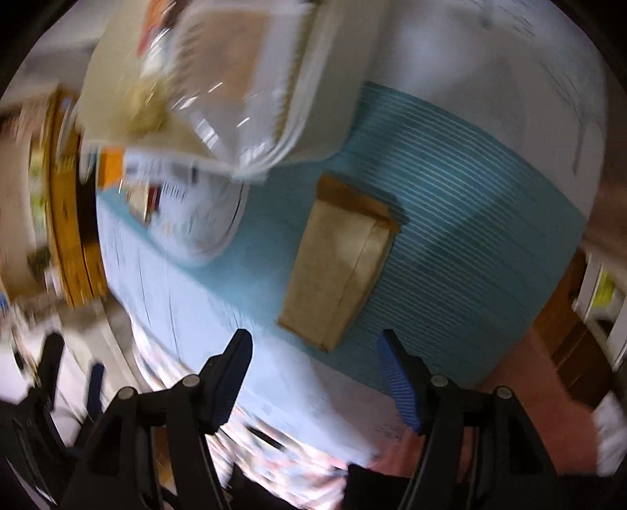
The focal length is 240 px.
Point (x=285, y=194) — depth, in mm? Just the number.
175
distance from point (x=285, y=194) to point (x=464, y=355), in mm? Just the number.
196
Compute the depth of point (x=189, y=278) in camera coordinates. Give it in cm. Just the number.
26.0
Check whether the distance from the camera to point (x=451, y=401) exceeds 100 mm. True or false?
false
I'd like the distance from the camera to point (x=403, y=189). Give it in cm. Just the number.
14.2
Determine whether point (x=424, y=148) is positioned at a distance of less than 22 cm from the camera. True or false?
true
